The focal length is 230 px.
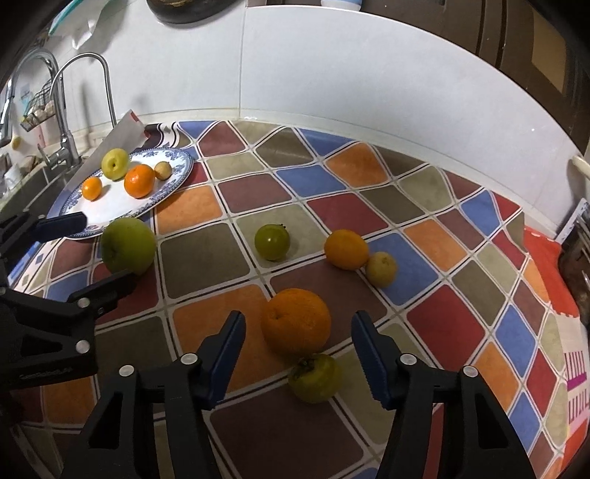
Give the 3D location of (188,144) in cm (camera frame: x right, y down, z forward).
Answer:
(-18.8, -18.9, 32.8)

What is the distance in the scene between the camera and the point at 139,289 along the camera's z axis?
0.146m

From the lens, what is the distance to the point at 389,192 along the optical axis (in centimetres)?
27.7

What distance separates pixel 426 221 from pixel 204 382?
10.80 inches

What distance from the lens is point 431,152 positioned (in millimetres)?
280

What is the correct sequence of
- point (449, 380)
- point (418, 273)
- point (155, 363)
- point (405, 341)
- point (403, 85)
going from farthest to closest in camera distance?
point (403, 85)
point (418, 273)
point (405, 341)
point (155, 363)
point (449, 380)

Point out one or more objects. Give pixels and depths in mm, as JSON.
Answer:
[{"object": "yellowish fruit", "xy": [381, 268], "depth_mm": 158}, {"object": "big green apple", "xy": [128, 244], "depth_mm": 129}, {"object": "green fruit", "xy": [271, 241], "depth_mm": 170}, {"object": "small green persimmon", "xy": [315, 377], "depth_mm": 103}, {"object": "blue-patterned plate", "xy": [177, 181], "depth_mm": 230}]

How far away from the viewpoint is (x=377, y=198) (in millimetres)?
262

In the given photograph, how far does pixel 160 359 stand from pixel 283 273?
110 mm

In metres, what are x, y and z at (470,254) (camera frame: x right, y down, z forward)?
(0.206, 0.001, 0.215)

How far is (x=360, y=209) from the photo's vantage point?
0.242 meters

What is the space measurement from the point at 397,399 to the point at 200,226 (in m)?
0.201

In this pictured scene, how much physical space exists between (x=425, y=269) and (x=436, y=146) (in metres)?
0.218

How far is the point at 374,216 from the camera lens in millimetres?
237

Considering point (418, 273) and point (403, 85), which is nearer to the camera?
point (418, 273)

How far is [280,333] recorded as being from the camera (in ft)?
0.373

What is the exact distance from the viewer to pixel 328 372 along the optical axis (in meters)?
0.104

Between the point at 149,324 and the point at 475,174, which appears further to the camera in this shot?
the point at 475,174
